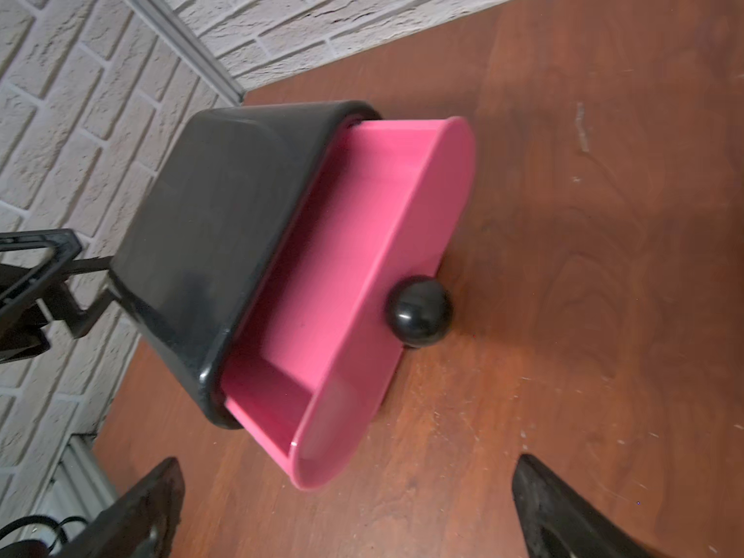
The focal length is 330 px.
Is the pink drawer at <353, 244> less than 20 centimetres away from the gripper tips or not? Yes
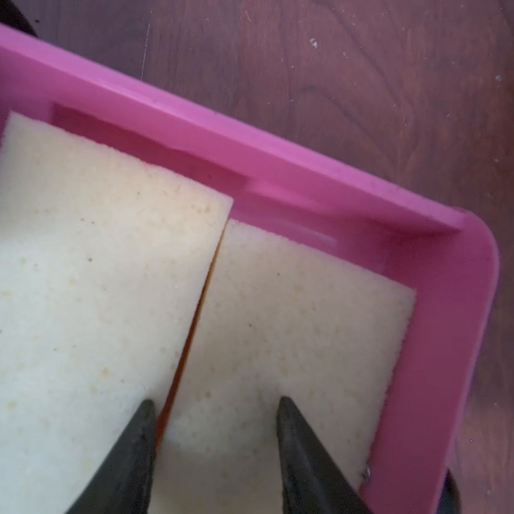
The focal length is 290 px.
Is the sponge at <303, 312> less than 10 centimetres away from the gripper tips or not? Yes
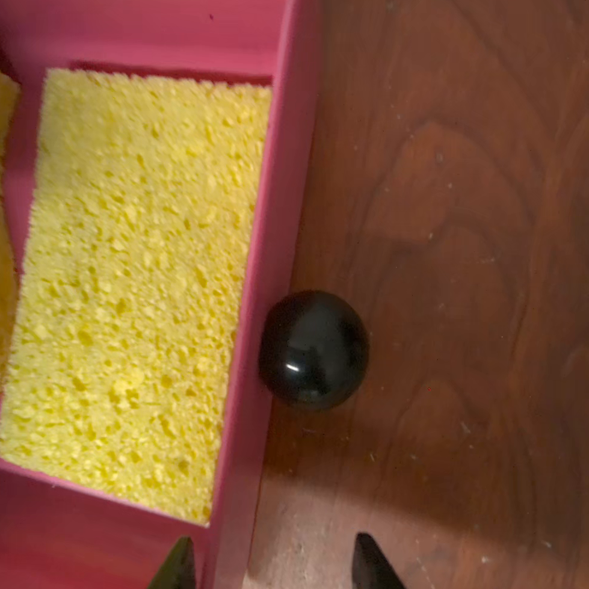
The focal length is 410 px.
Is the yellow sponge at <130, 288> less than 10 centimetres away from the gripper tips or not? Yes
